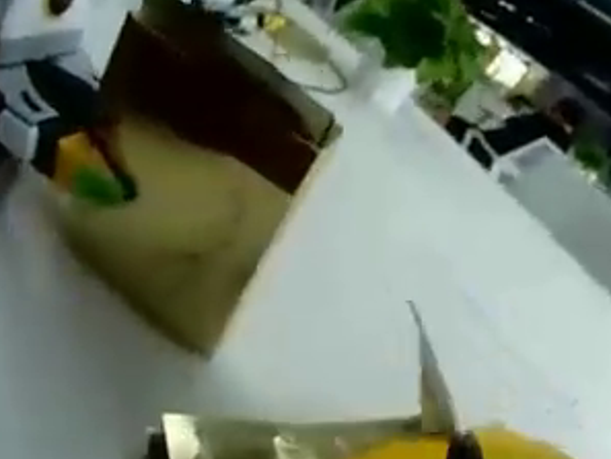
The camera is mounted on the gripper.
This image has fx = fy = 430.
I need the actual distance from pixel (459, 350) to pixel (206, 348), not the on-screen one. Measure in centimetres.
25.5 cm.
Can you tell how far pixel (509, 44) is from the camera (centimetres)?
451.9 cm.
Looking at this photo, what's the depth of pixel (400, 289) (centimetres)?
42.8 cm.
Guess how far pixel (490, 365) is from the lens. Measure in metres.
0.394 m.
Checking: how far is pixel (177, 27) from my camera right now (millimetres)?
178 mm.
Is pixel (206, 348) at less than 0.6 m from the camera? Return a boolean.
True
